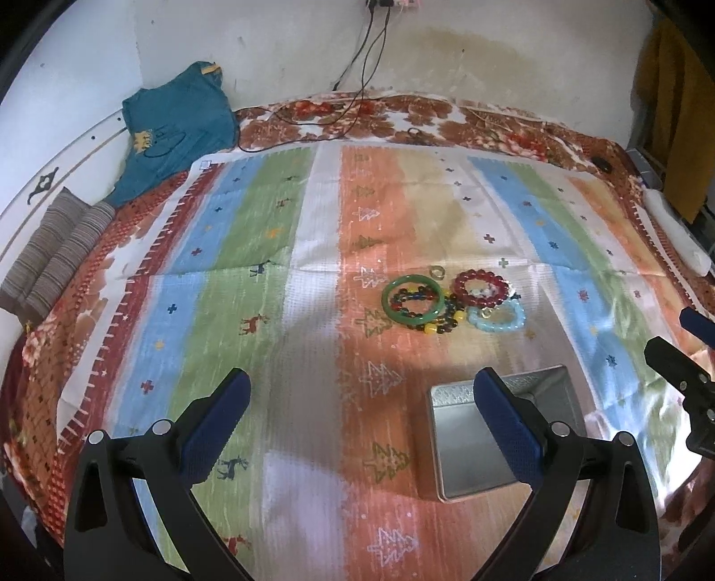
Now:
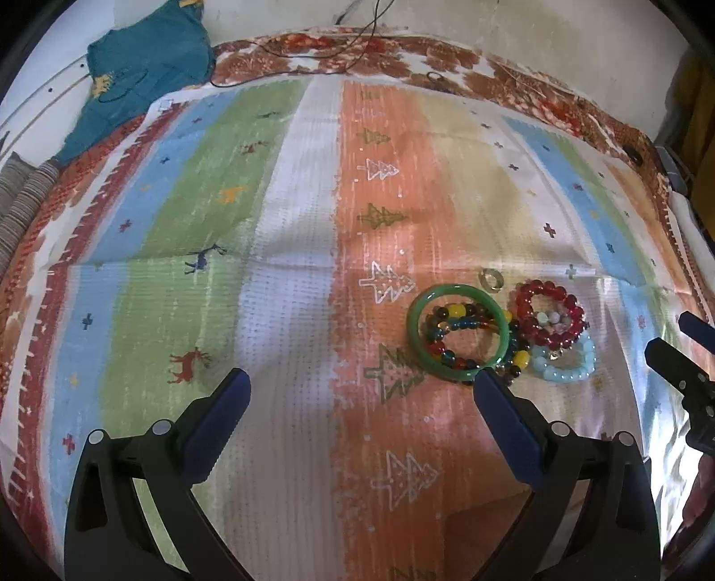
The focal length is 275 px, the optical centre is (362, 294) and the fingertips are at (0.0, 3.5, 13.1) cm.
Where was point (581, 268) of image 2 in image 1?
[513, 260]
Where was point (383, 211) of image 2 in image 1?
[368, 238]
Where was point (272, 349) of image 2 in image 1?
[304, 312]
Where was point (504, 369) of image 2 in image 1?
[445, 321]
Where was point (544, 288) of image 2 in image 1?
[477, 274]
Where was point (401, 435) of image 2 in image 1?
[377, 354]
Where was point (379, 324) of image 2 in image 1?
[365, 298]
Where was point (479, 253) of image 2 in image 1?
[429, 257]
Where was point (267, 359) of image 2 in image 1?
[300, 317]
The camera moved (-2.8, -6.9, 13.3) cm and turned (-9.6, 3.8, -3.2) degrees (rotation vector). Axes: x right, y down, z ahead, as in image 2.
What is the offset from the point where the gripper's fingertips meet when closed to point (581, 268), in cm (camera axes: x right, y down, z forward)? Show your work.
Same point in image 1: (513, 260)
Lens distortion: too large to triangulate
Estimated depth ≈ 21.7 cm
Right of the camera ≈ 22.7 cm
Down from the camera ≈ -2.7 cm
From the fingertips = (right, down, depth) − fingertips = (22.7, -2.7, 21.7) − (0.0, 3.5, 13.1) = (22.7, -6.2, 8.6) cm
Between the fingers? no
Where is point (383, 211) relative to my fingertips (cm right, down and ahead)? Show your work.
Same point in image 1: (368, 238)
Lens distortion: small
Without the rotation = (368, 238) rotated by (9.6, -3.8, 3.2) degrees = (354, 188)
Shift in x = 354 − 383 = -29 px
Pixels from centre = 354 − 362 = -8 px
Depth = (focal length × move right − pixels from centre × move ahead) ÷ shift = (275 × (-2.8) − (-8) × 13.3) ÷ (-29) = (-770 − (-106.4)) ÷ (-29) = -663.6 ÷ (-29) = 22.9 cm
Right of the camera ≈ 1.8 cm
Down from the camera ≈ -7.2 cm
From the fingertips = (right, down, depth) − fingertips = (1.8, -7.2, 22.9) − (0.0, 3.5, 13.1) = (1.8, -10.7, 9.8) cm
Between the fingers? no
